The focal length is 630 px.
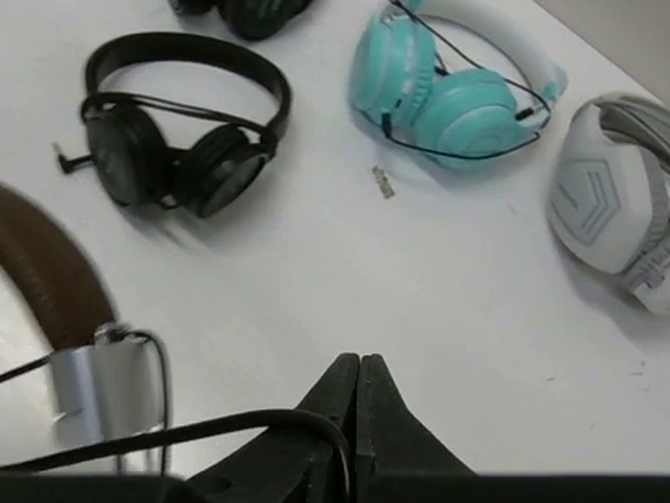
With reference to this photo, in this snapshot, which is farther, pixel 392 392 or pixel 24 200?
pixel 24 200

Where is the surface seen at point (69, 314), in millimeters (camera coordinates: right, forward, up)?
(-72, 177, -17)

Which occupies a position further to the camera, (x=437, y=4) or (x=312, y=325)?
(x=437, y=4)

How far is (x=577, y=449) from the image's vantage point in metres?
0.45

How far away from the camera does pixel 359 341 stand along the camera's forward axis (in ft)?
1.48

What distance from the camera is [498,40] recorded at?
24.04 inches

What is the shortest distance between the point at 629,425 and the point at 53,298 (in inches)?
17.09

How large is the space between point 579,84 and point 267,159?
35.1 centimetres

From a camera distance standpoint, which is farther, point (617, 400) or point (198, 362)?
point (617, 400)

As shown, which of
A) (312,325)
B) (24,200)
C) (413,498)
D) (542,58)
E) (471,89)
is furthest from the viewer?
(542,58)

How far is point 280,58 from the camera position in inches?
21.81

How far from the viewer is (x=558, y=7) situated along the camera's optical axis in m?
0.66

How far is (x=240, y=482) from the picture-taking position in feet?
0.24

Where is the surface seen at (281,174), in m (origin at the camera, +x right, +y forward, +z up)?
(-0.040, 0.501, 0.060)

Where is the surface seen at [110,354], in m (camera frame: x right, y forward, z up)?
(-0.061, 0.174, -0.028)

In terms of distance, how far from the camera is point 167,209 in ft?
1.40

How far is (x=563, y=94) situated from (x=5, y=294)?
0.51 metres

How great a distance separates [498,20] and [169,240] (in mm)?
377

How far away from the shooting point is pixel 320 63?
56.2cm

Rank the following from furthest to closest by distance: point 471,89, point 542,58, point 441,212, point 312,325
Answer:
point 542,58 → point 441,212 → point 471,89 → point 312,325

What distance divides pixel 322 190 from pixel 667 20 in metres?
0.39

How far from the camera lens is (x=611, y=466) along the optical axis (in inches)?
17.47

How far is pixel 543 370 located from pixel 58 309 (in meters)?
0.38
